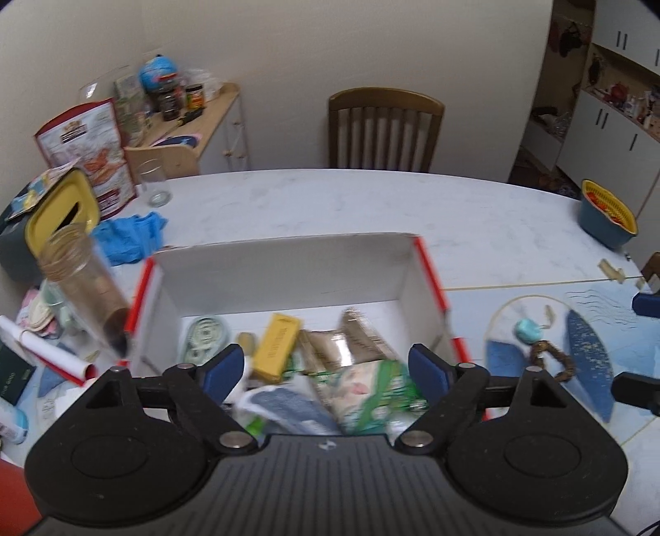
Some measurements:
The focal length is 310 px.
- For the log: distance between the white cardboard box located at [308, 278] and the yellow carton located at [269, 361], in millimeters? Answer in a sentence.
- The direct distance between the white cardboard box located at [308, 278] and the yellow carton located at [269, 361] works out to 100 mm.
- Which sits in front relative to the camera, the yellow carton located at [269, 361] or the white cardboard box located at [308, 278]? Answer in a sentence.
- The yellow carton located at [269, 361] and the white cardboard box located at [308, 278] differ in depth, and the closer of them is the yellow carton.
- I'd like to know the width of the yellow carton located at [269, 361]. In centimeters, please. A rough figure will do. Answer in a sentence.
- The breadth of the yellow carton located at [269, 361] is about 3 cm.
